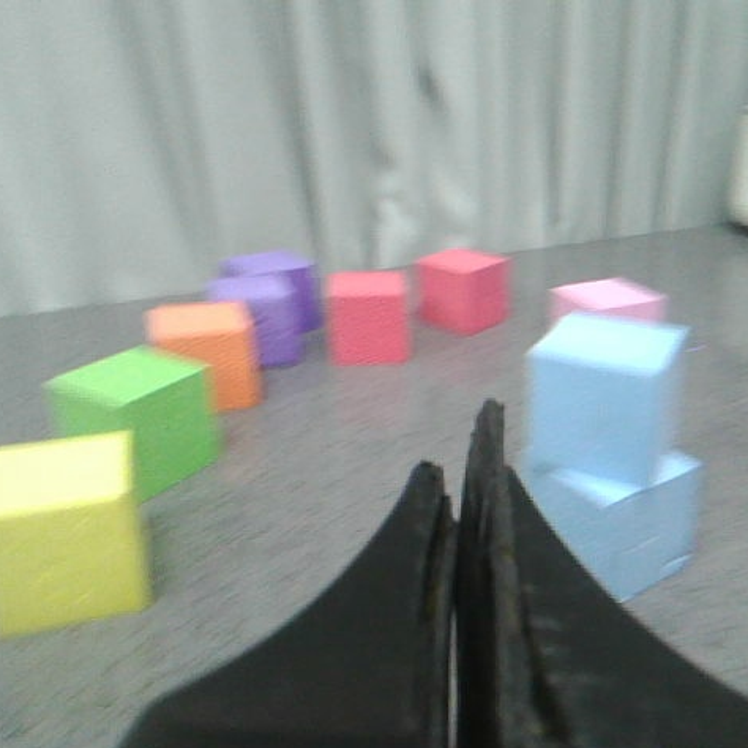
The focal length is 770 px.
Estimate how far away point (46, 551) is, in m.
0.326
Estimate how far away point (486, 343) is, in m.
0.674
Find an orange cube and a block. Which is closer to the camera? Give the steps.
Orange cube: pixel (212, 332), depth ~ 51.7 cm
Block: pixel (57, 540), depth ~ 32.6 cm
Compare the depths: 32.6 < 51.7
Closer: block
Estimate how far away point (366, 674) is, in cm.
6.4
